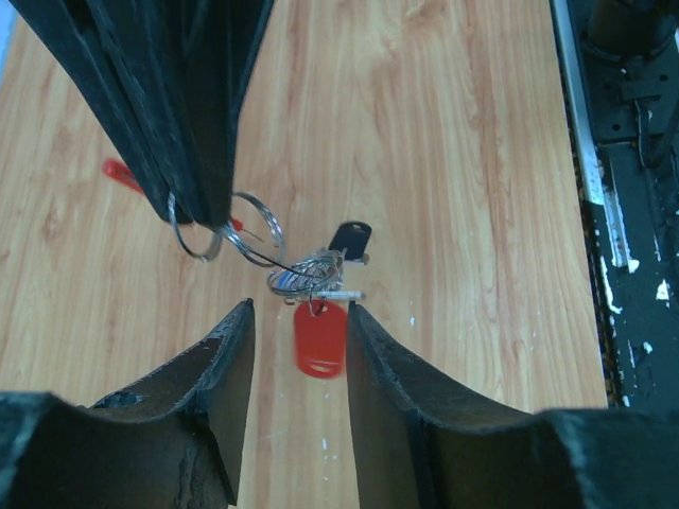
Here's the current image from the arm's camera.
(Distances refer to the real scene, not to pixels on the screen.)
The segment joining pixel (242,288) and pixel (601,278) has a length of 305 mm.
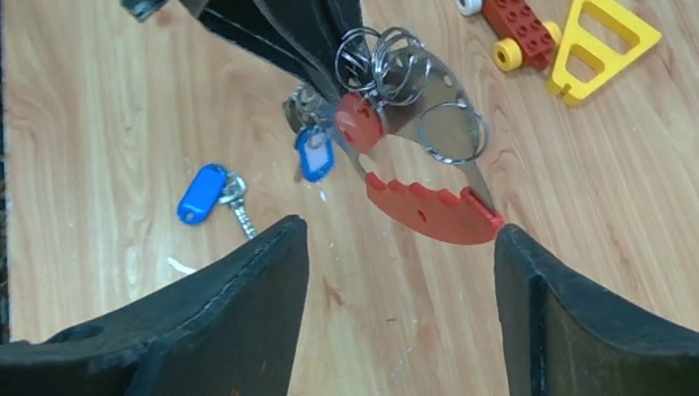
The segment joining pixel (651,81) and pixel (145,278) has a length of 466 mm.
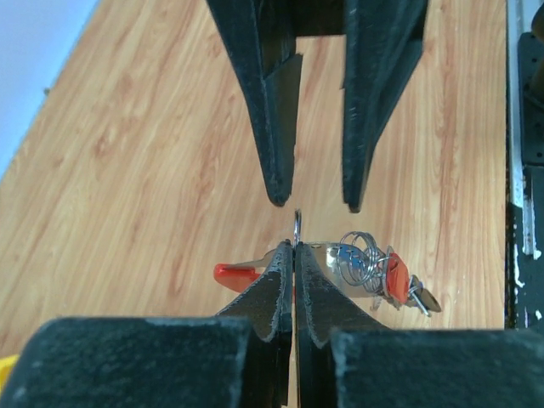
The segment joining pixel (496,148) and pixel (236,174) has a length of 323 mm.
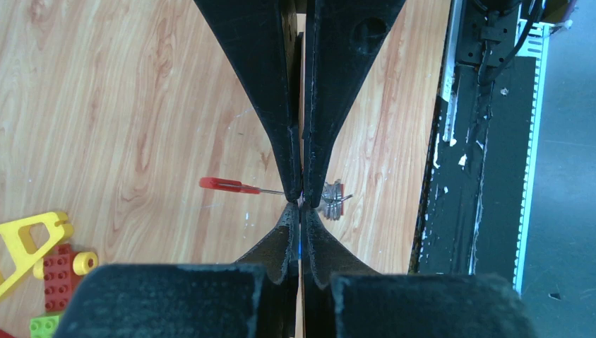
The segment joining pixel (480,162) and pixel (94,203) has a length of 500 mm.
